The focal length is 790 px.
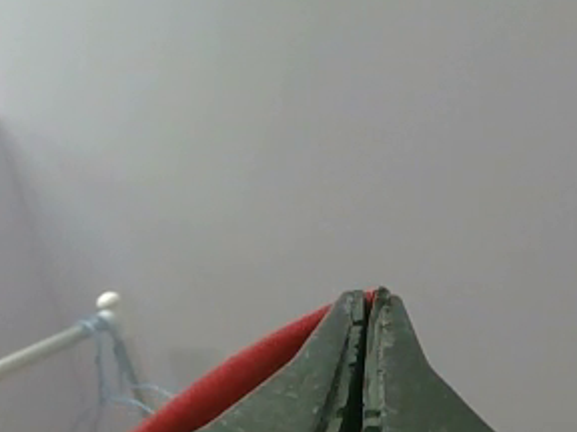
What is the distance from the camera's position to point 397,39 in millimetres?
886

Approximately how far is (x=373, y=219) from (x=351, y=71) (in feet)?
0.589

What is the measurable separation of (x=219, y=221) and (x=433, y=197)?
0.301 meters

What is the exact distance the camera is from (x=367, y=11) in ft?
2.938

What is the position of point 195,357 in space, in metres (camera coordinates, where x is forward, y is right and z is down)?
(1.138, -0.128, 0.199)

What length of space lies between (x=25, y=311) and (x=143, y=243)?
0.219 metres

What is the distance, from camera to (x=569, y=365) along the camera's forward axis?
0.881 metres

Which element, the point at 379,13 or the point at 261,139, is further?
the point at 261,139

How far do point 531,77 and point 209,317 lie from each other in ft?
1.799

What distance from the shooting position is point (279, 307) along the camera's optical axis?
104.9 cm

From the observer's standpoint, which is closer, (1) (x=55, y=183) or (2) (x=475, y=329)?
(2) (x=475, y=329)

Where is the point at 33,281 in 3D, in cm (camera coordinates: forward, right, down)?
(122.4, -37.2, 9.6)

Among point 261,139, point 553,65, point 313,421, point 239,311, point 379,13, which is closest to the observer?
point 313,421

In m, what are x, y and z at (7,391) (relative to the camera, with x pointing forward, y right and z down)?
(1.149, -0.385, 0.242)

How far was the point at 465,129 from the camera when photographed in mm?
875

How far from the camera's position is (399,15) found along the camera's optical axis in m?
0.878

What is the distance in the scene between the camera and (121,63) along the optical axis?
3.517 ft

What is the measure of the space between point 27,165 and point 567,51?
78.5cm

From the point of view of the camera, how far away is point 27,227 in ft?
4.044

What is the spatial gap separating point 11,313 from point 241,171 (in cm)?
42.0

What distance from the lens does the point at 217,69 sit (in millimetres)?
1007

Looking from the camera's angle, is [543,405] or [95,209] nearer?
[543,405]

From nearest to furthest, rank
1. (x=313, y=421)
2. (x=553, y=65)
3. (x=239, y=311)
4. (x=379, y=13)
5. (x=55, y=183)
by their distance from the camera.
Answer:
(x=313, y=421), (x=553, y=65), (x=379, y=13), (x=239, y=311), (x=55, y=183)
